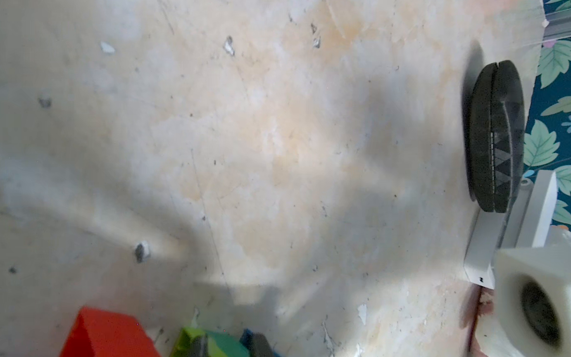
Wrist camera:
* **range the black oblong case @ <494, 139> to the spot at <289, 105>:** 262 mm.
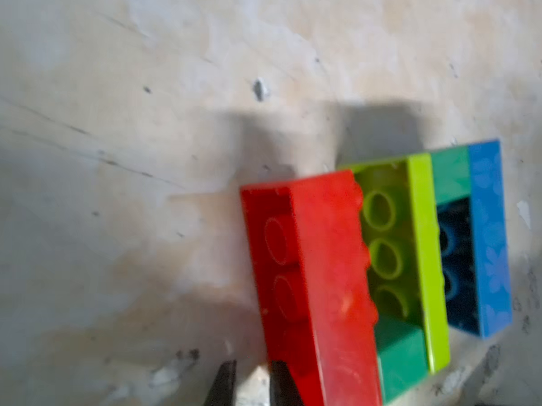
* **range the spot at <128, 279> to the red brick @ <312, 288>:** 50 mm.
